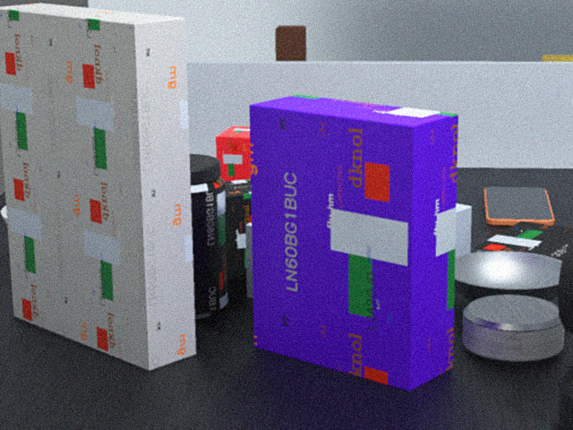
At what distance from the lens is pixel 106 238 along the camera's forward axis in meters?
1.058

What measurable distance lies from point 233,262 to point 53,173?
27.0cm

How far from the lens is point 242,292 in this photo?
1.248 meters

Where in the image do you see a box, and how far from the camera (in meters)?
(99, 177), 1.049 meters

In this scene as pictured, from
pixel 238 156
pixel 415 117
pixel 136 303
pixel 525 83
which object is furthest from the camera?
pixel 525 83

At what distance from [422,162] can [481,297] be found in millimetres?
239

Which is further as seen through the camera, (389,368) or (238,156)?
(238,156)

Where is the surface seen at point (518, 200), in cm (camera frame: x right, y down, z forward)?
(28.3, -1.8, 155.4)

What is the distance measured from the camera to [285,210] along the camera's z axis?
1.047 m

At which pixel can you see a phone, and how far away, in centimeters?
(517, 206), 152.5 centimeters

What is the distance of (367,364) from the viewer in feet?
3.363

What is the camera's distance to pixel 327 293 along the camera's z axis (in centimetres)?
103.7

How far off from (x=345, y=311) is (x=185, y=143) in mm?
187

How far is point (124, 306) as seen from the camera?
3.477ft

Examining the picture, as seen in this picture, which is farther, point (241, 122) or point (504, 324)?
point (241, 122)

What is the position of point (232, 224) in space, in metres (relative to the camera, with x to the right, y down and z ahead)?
(-0.055, 0.010, 1.296)

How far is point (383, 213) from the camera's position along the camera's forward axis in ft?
3.227

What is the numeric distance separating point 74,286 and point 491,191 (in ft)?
2.191

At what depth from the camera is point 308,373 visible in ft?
3.425
